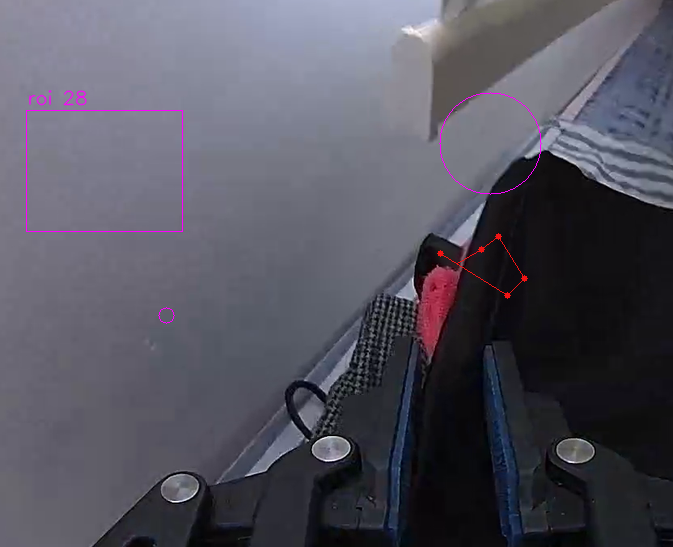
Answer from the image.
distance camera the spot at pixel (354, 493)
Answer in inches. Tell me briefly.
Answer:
Looks like 2.7 inches.
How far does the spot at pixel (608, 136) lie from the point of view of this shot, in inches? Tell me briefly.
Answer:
18.5 inches, roughly.
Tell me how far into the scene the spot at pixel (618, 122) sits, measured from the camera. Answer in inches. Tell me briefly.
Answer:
I'd say 19.4 inches.
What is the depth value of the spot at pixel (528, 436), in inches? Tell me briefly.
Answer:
2.8 inches.
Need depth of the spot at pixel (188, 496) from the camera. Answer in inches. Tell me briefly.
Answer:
The depth is 2.6 inches.
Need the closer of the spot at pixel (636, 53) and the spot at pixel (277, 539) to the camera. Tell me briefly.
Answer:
That's the spot at pixel (277, 539).
